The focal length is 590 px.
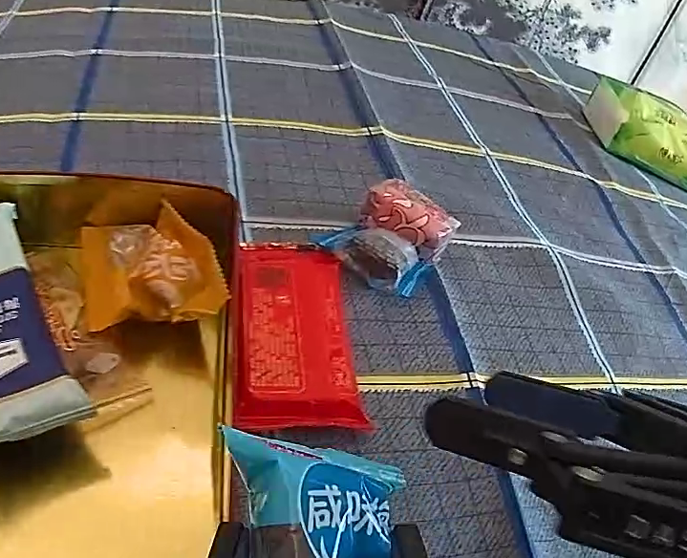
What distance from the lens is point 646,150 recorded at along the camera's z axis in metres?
0.543

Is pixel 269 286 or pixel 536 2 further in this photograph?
pixel 536 2

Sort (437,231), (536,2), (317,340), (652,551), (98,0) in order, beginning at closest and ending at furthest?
1. (652,551)
2. (317,340)
3. (437,231)
4. (98,0)
5. (536,2)

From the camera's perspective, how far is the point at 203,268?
0.256 metres

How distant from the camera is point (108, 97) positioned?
1.292 ft

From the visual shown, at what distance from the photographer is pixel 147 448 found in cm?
22.3

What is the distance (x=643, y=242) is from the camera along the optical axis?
0.454 metres

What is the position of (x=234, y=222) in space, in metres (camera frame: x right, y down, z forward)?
(-0.048, -0.026, 0.258)

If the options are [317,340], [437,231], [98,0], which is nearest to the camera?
[317,340]

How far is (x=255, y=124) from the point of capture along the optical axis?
40.8 centimetres

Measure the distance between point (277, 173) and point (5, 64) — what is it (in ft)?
0.863

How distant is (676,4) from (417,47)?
650 millimetres

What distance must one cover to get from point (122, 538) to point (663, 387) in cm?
32.8

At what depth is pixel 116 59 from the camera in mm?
438

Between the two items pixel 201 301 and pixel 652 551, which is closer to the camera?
pixel 652 551

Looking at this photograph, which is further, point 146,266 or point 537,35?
point 537,35

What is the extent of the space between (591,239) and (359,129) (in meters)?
0.195

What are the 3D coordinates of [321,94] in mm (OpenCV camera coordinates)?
(-17, -152, 465)

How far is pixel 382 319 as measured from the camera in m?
0.308

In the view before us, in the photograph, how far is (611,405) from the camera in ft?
0.726

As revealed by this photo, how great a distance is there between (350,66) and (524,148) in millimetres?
168

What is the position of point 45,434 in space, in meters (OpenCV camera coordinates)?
(-0.123, 0.060, 0.213)

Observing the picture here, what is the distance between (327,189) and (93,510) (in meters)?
0.243
